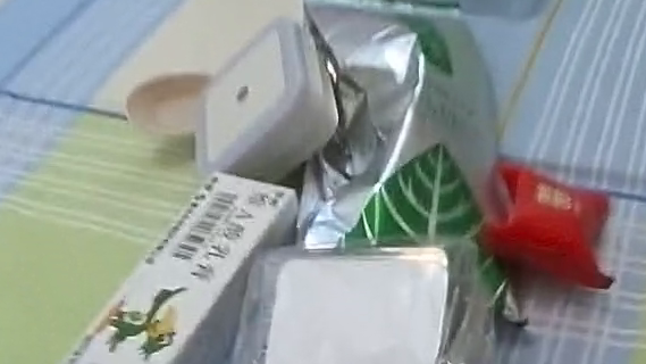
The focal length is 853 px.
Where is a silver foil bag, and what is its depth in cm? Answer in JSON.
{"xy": [387, 118], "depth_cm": 34.0}
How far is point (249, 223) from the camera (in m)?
0.32
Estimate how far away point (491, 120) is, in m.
0.36
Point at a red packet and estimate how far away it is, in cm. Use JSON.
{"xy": [542, 227], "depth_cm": 29.8}
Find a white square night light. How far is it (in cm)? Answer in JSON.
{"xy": [257, 107], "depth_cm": 34.3}
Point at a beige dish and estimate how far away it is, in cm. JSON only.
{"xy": [167, 103], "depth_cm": 39.2}
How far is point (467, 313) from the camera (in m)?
0.25
